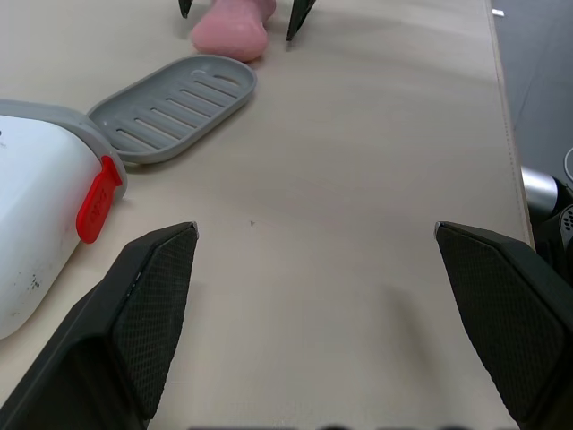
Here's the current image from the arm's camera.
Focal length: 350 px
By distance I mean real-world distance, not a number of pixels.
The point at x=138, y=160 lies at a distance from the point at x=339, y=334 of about 0.108 m.
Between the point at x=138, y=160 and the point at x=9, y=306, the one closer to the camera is the point at x=9, y=306.
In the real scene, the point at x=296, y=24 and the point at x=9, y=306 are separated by 0.219 m, point to point.
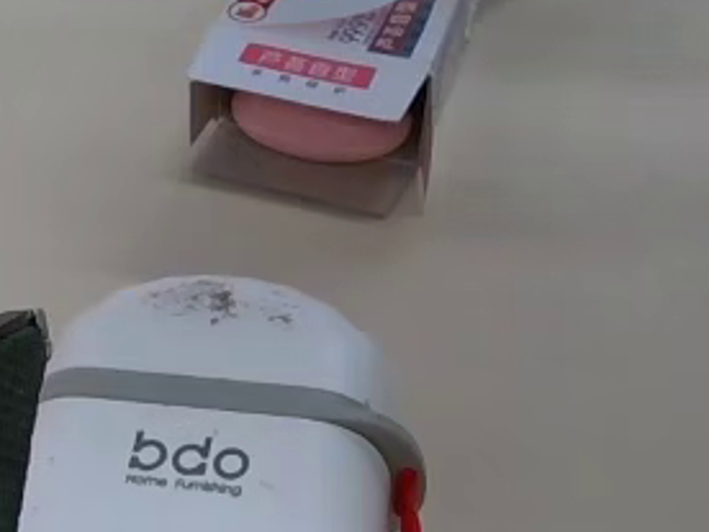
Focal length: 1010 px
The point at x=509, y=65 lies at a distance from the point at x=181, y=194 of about 0.106 m.
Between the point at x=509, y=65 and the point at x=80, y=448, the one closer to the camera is the point at x=80, y=448.
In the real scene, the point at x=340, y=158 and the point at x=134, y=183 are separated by 0.052 m, point to point.
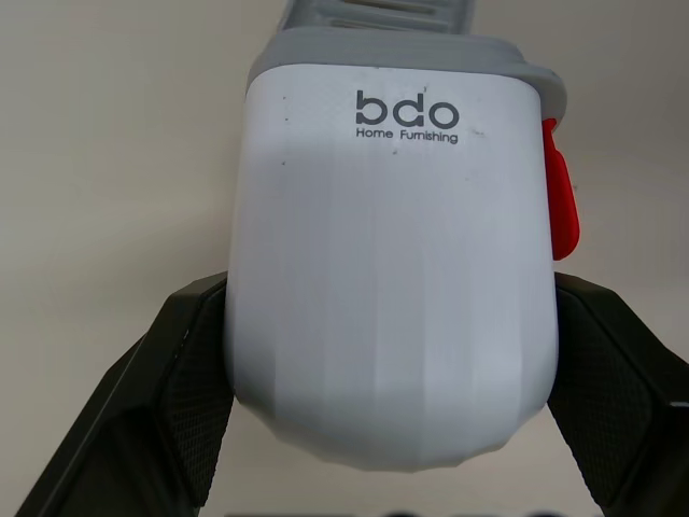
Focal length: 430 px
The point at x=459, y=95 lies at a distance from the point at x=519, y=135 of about 0.014 m.
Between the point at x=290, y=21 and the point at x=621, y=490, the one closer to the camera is the point at x=621, y=490.
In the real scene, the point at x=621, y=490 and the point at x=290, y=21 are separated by 0.137 m, point to point.
